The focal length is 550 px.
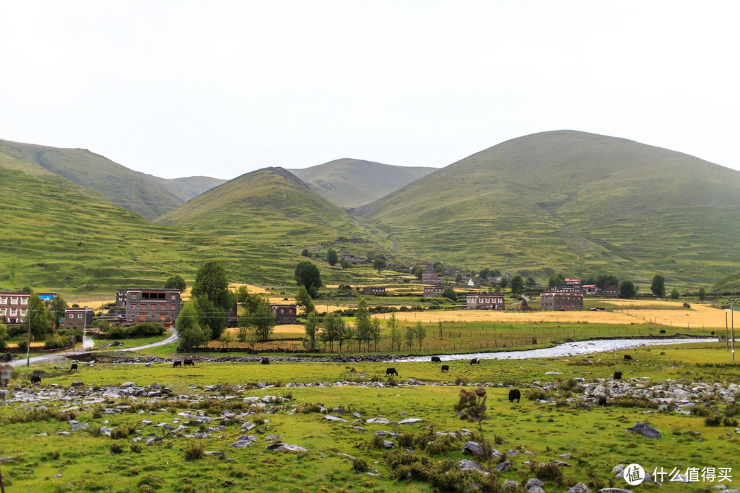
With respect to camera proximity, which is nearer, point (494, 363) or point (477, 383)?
point (477, 383)

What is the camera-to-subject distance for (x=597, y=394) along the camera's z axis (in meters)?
36.9

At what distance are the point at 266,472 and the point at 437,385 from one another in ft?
94.7

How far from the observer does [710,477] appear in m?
18.4

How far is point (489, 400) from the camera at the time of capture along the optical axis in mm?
36094

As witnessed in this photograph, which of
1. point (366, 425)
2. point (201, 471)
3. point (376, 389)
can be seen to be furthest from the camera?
point (376, 389)

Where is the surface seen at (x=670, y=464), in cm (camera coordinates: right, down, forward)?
(1088, 790, 2006)

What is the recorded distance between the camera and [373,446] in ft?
76.8

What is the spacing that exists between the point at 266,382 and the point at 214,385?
4.74 m

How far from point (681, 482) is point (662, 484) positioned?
2.20 feet

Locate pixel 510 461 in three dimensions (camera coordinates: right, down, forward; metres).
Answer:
(5.23, 8.01, 20.59)

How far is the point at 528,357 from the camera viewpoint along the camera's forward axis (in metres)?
74.9

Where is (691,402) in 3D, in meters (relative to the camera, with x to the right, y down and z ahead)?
(18.59, 9.07, 32.09)

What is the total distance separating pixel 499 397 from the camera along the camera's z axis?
37812 mm

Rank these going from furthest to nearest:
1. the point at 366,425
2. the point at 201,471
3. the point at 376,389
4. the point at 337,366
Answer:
the point at 337,366, the point at 376,389, the point at 366,425, the point at 201,471

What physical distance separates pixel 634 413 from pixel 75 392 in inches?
1454

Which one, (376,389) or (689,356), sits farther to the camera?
(689,356)

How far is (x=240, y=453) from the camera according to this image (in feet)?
73.2

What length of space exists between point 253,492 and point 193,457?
4452 millimetres

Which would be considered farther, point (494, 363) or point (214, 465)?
point (494, 363)

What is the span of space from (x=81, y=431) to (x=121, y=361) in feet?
169

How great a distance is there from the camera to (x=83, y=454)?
851 inches

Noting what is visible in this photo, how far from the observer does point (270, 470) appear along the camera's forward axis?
2003 cm
